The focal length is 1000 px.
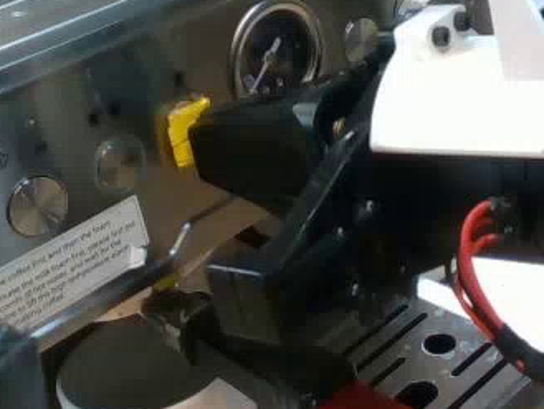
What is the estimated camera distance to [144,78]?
327 millimetres

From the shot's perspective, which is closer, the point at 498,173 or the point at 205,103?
the point at 498,173

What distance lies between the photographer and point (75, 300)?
0.33 m

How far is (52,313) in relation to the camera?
0.33 metres

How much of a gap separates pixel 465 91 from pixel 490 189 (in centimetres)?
2.7

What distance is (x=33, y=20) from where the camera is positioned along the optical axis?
1.009 ft

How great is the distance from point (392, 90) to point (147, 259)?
0.373 feet

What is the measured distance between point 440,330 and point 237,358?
244 mm

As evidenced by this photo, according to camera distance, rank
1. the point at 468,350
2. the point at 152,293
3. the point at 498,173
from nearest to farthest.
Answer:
the point at 498,173 < the point at 152,293 < the point at 468,350

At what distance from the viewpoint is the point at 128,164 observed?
332mm

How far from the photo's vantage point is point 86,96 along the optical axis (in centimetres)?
31.4

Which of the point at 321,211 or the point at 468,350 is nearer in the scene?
the point at 321,211

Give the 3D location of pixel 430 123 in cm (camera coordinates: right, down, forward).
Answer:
(4.3, -2.2, 27.1)

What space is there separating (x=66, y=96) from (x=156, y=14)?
0.134 feet

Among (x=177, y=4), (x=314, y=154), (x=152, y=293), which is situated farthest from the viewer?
(x=152, y=293)

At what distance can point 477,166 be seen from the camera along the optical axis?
0.27 meters

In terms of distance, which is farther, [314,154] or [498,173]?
[314,154]

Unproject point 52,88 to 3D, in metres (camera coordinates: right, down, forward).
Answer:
(-0.066, -0.035, 0.305)

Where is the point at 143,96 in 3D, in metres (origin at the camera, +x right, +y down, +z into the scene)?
(-0.042, -0.035, 0.328)

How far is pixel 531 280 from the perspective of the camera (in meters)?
0.69

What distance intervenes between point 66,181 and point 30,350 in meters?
0.20

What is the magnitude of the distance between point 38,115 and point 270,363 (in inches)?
4.53

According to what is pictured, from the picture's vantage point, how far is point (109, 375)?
438mm
